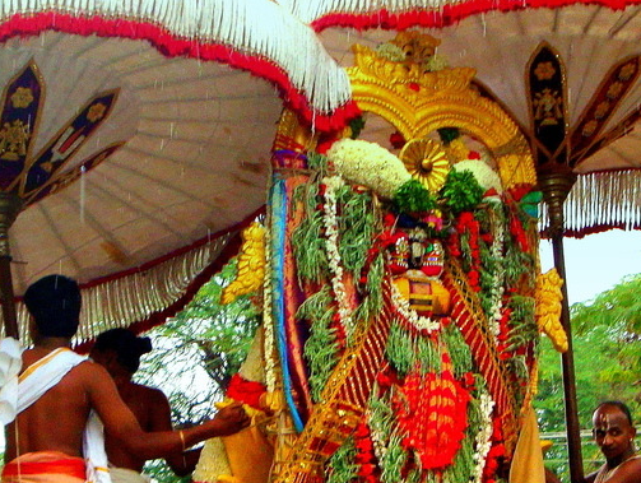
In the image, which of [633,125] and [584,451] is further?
[584,451]

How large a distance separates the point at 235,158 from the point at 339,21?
1373 millimetres

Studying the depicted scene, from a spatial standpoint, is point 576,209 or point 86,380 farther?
point 576,209

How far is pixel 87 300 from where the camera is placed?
8878 millimetres

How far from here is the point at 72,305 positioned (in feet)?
21.9

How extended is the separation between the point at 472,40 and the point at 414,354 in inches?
62.4

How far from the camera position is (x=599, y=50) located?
757 cm

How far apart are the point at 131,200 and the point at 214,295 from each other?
5.28 metres

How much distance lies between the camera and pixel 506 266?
7.09m

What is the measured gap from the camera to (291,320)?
6659 millimetres

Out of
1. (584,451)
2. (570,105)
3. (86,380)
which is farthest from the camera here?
(584,451)

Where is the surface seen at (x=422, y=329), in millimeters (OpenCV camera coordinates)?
(428, 369, 6722)

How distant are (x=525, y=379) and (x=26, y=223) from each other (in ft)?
9.52

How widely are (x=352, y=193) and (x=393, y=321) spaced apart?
1.88 ft

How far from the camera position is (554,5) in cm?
640

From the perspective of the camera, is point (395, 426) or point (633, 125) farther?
point (633, 125)

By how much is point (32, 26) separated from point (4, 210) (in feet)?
6.31

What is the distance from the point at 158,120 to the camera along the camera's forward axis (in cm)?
759

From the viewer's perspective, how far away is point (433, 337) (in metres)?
6.73

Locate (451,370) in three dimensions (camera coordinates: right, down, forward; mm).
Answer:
(550, 539, 6697)

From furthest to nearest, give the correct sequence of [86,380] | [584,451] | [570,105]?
[584,451], [570,105], [86,380]

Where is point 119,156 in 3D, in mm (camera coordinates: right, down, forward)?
(-990, -419, 7936)

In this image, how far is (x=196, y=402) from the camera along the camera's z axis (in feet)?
43.3
